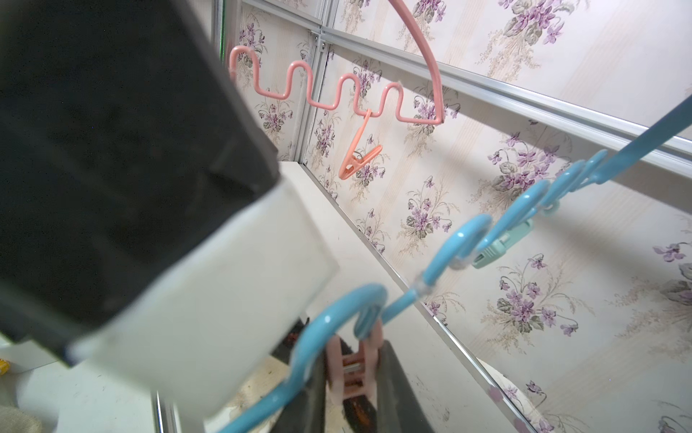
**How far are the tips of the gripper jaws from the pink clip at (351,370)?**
Approx. 0.009 meters.

